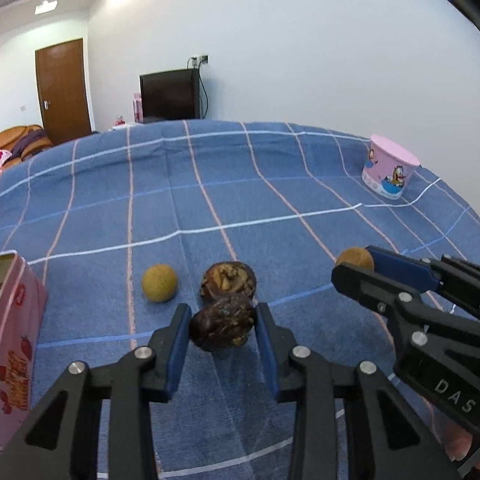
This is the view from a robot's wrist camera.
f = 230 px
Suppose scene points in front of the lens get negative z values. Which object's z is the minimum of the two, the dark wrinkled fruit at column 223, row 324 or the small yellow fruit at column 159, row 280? the small yellow fruit
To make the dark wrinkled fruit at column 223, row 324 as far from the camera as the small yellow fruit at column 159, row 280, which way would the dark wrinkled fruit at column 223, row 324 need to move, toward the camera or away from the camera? away from the camera
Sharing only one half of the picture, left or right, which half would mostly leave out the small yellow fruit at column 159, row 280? right
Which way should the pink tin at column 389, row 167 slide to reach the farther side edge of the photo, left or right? left
